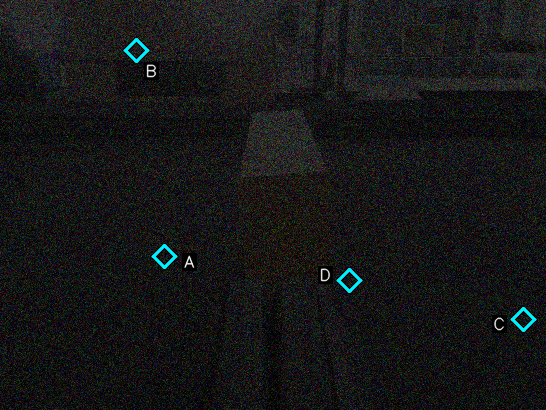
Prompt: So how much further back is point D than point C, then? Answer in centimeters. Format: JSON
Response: {"value_cm": 5.7}

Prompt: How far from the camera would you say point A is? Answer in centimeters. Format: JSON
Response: {"value_cm": 46.0}

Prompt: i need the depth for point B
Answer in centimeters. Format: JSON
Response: {"value_cm": 94.3}

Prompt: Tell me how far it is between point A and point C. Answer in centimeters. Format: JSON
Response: {"value_cm": 34.4}

